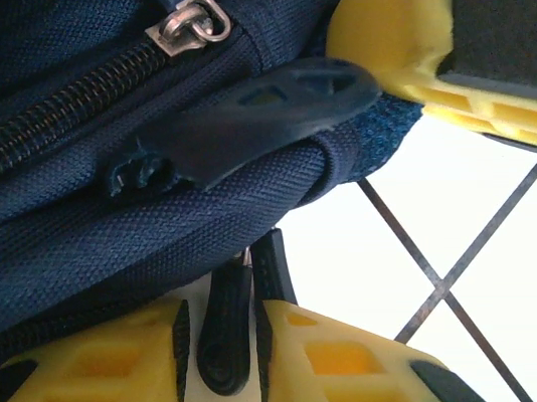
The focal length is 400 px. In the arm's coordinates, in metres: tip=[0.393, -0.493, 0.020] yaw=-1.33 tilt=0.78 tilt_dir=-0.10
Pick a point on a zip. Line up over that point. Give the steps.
Zip: pixel (195, 23)
Going straight down, the gripper lands at: (222, 318)
Error right in the picture ≈ -0.016 m
Error up in the picture ≈ 0.055 m
Picture right, in the arm's axes = (cos(yaw), sin(yaw)) = (cos(-1.33), sin(-1.33)) = (0.238, -0.971)
Picture up, in the arm's axes = (-sin(yaw), cos(yaw)) = (0.971, 0.238)
Move = error right * picture right + error up * picture up = -0.016 * (0.238, -0.971) + 0.055 * (0.971, 0.238) = (0.050, 0.029) m
New position = tip + move = (0.393, -0.493) + (0.050, 0.029) = (0.443, -0.464) m
Length of the move = sqrt(0.050^2 + 0.029^2) = 0.058 m
Lined up to begin with (within 0.02 m)? 0.058 >= 0.02, so no
